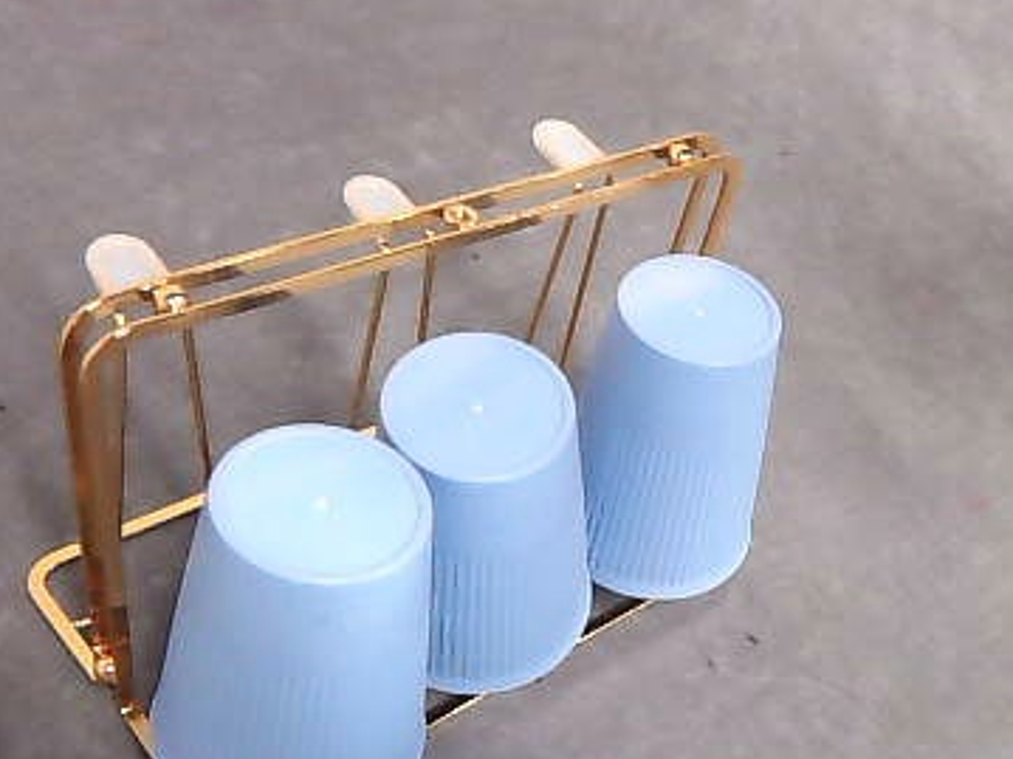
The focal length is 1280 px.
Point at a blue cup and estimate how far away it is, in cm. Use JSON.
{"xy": [289, 698], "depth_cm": 35.1}
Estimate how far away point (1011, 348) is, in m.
0.72
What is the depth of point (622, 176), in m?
0.42
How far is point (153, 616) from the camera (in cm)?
47.2
